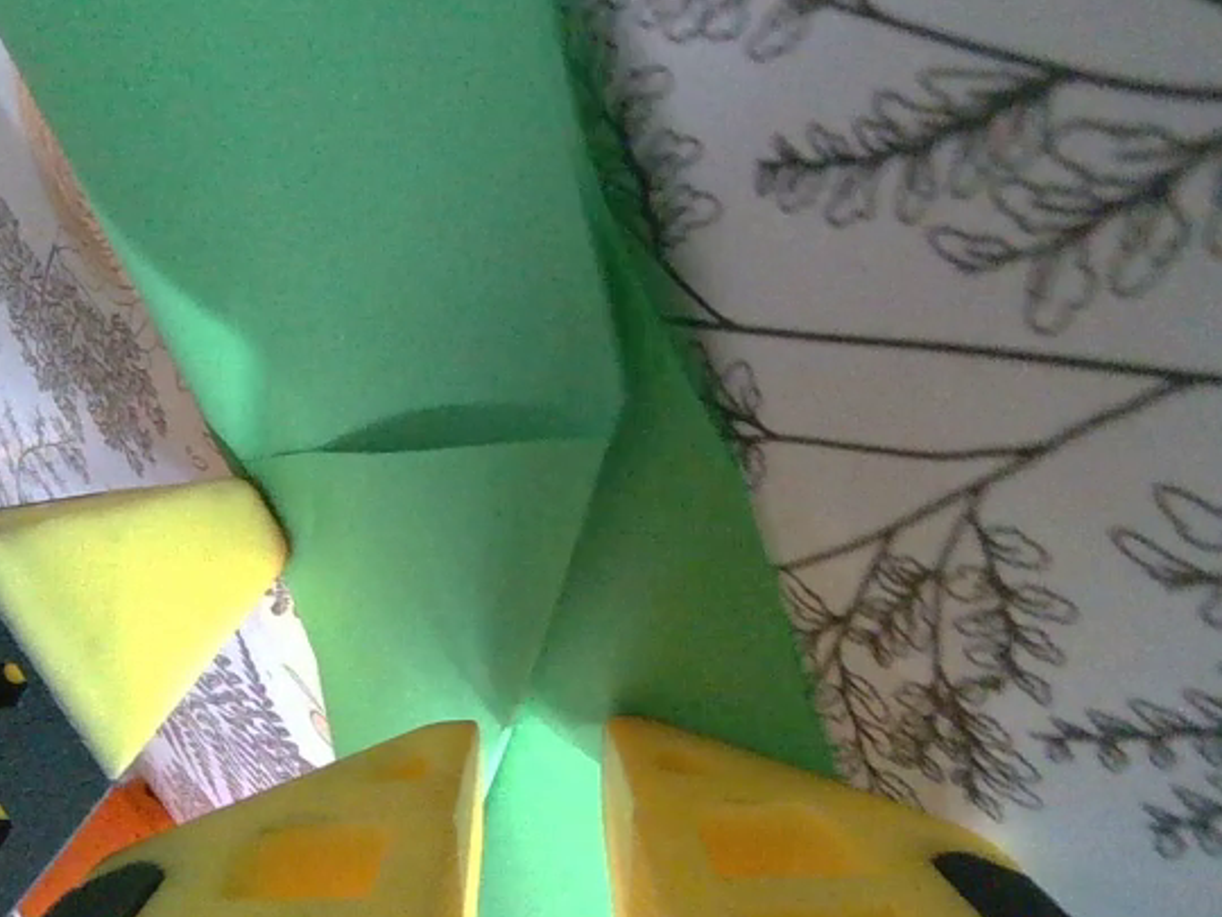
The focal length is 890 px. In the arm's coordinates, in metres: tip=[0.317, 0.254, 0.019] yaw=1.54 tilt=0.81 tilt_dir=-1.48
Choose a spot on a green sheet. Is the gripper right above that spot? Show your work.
Green sheet: at (302, 87)
Going straight down, the gripper lands at: (572, 736)
Error right in the picture: about -0.033 m
Error up in the picture: about 0.063 m
Picture right, in the arm's axes = (cos(yaw), sin(yaw)) = (cos(1.54), sin(1.54)) = (0.031, 1.000)
Picture up, in the arm's axes = (-sin(yaw), cos(yaw)) = (-1.000, 0.031)
Move = error right * picture right + error up * picture up = -0.033 * (0.031, 1.000) + 0.063 * (-1.000, 0.031) = (-0.064, -0.031) m
New position = tip + move = (0.317, 0.254) + (-0.064, -0.031) = (0.253, 0.223) m
Length of the move = sqrt((-0.064)^2 + (-0.031)^2) = 0.071 m
Lined up (within 0.02 m)? 0.071 >= 0.02, so no
